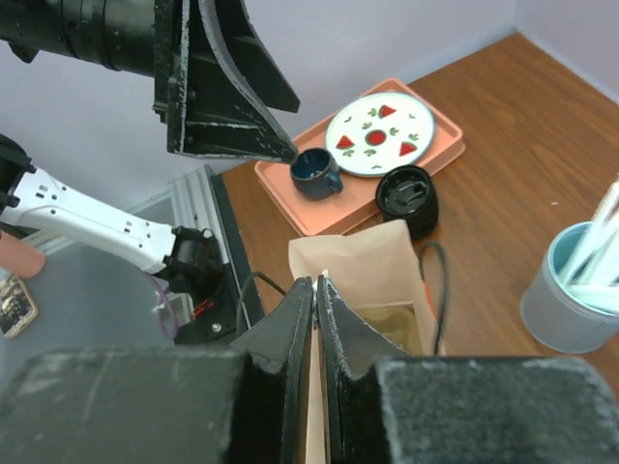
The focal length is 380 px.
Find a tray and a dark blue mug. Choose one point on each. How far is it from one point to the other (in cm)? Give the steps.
Tray: pixel (336, 215), depth ~ 67.0 cm
Dark blue mug: pixel (314, 169), depth ~ 68.2 cm
Offset across the image ~ 9.0 cm
Depth offset = 68.2 - 67.0 = 1.2 cm
Straight-line distance = sqrt(offset across the image**2 + depth offset**2) = sqrt(9.0**2 + 1.2**2) = 9.1 cm
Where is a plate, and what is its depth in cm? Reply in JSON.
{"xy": [383, 130], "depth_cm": 72.8}
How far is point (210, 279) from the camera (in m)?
0.627
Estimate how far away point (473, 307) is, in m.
0.550
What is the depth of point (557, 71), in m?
0.724
